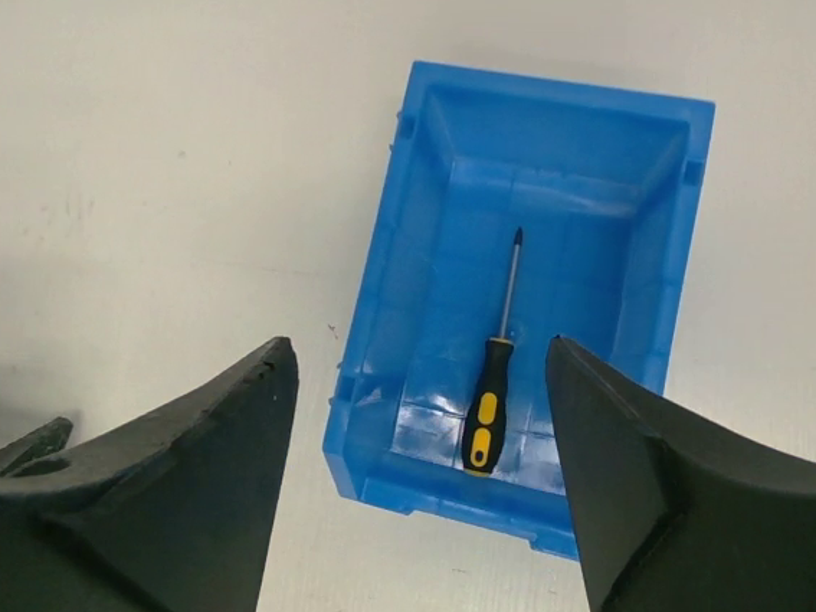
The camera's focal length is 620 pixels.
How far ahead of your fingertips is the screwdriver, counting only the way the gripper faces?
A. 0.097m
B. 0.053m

A.

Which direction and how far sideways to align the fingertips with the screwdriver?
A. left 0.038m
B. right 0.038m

B.

